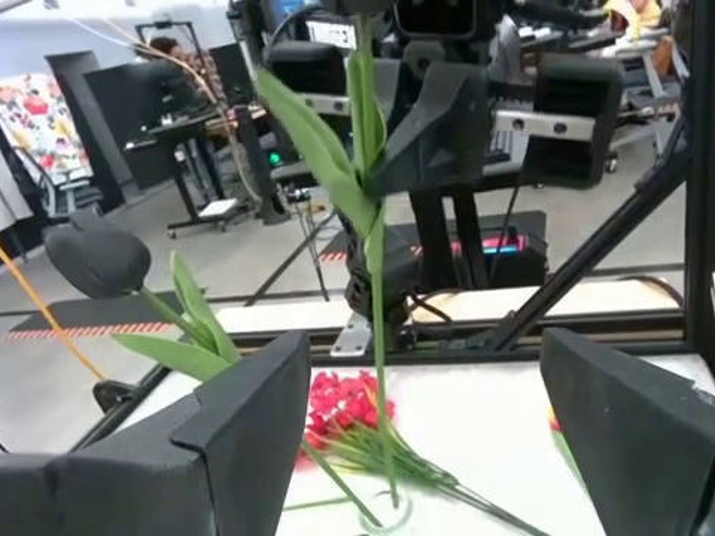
[request] So how far away from us is the surface at (212, 173) in this picture?
[reply] Around 4.85 m.
[request] So how far away from us is the surface at (102, 182) in this picture?
[reply] Around 5.86 m.
[request] So how far away from us is the surface at (608, 93) in this picture?
[reply] Around 0.21 m.
[request] So how far away from us is the surface at (361, 304) in this picture?
[reply] Around 0.61 m.
[request] So how far away from us is the surface at (578, 234) in this picture?
[reply] Around 2.67 m.
[request] So how far away from us is the surface at (279, 405) in this picture?
[reply] Around 0.08 m.
[request] Tell me how far into the scene the surface at (167, 210) sits, measured from the camera.
[reply] Roughly 5.58 m from the viewpoint.
